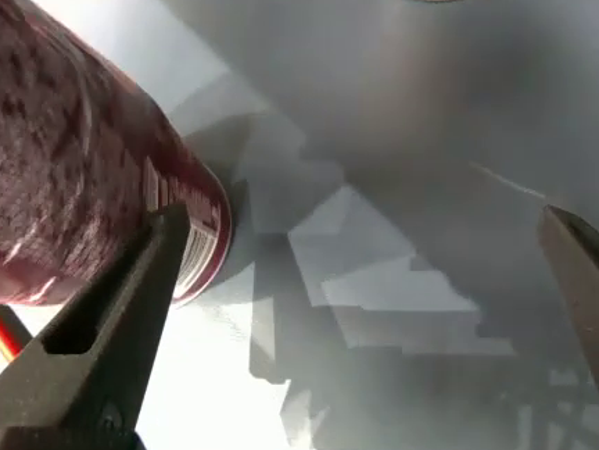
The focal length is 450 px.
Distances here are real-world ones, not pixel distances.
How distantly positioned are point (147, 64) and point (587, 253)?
0.205m

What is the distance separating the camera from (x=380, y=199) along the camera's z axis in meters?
0.197

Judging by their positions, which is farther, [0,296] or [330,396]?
[330,396]

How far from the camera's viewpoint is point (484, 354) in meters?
0.178

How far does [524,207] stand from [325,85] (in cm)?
10.5

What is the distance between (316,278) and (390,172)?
0.186 ft

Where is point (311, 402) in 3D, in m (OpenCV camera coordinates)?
(0.005, 0.071, 0.182)

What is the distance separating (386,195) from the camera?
0.646 ft

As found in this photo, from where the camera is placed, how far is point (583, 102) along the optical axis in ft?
0.635

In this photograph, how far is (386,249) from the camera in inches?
7.56

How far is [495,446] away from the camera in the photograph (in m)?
0.170

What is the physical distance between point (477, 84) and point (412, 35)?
0.125 feet

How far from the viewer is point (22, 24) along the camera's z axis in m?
0.082

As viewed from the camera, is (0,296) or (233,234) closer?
(0,296)

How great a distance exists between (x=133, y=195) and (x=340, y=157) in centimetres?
10.9

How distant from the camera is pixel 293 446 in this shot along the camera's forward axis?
0.179 m

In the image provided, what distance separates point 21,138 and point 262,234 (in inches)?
4.92

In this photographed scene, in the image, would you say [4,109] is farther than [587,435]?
No

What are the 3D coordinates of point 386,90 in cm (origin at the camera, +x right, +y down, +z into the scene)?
(4.0, -6.1, 20.6)

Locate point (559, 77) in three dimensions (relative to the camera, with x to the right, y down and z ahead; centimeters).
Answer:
(11.8, -6.7, 19.7)

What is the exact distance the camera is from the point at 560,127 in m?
0.193
